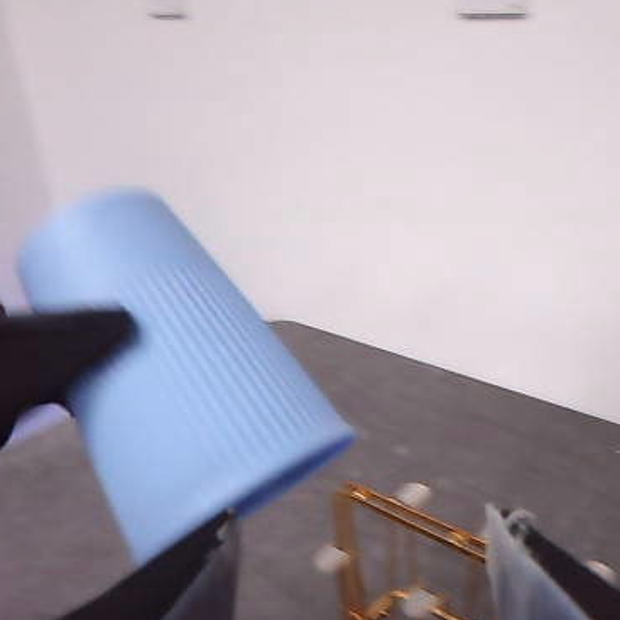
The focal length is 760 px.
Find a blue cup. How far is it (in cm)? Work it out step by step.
Location: (203, 419)
Opposite edges: (69, 402), (257, 313)
Size in the image = sqrt((257 - 69)^2 + (402 - 313)^2) = 208 px
True size: about 8.4 cm
Distance from the camera = focal length * true size / size in the image = 760 * 8.4 / 208 = 30.7 cm
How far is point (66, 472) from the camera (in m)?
0.91
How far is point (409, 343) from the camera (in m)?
1.10
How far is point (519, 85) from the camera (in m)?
0.83
